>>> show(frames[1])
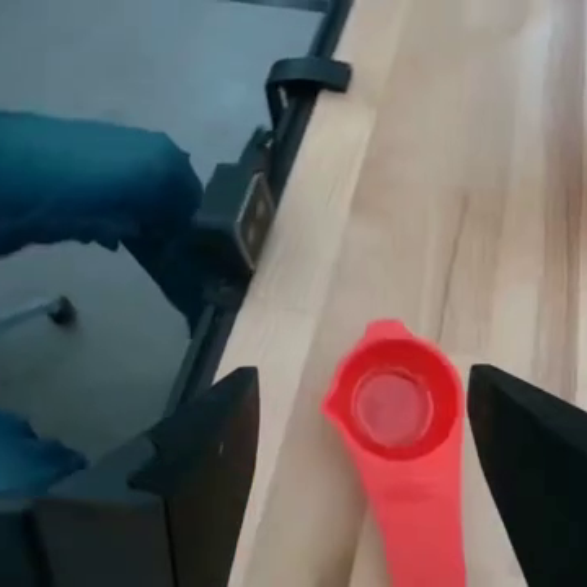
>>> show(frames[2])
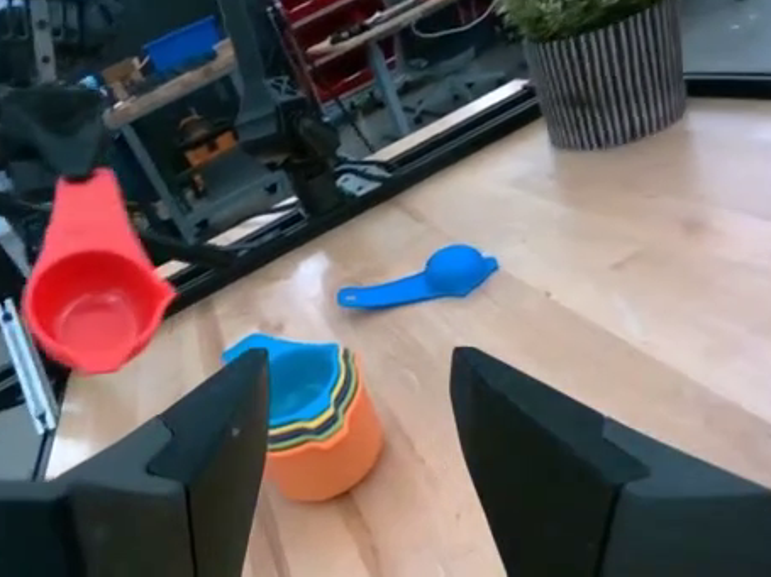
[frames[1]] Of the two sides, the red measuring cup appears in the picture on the right.
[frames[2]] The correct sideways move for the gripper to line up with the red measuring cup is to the left.
